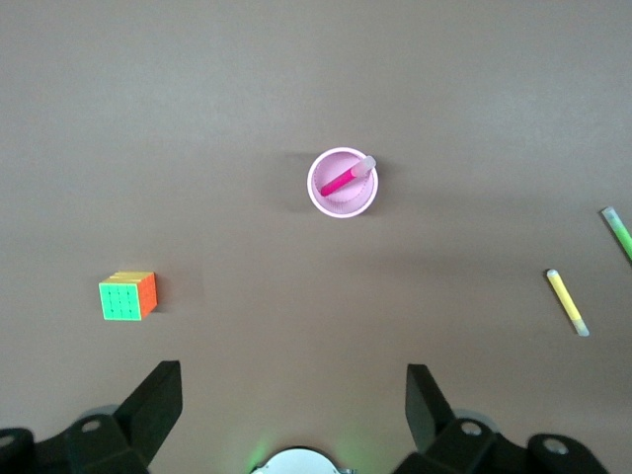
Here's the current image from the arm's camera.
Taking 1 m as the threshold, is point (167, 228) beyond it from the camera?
No.
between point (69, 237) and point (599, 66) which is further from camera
Point (69, 237).
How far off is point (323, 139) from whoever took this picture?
0.573 m.
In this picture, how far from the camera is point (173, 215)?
0.608 m.
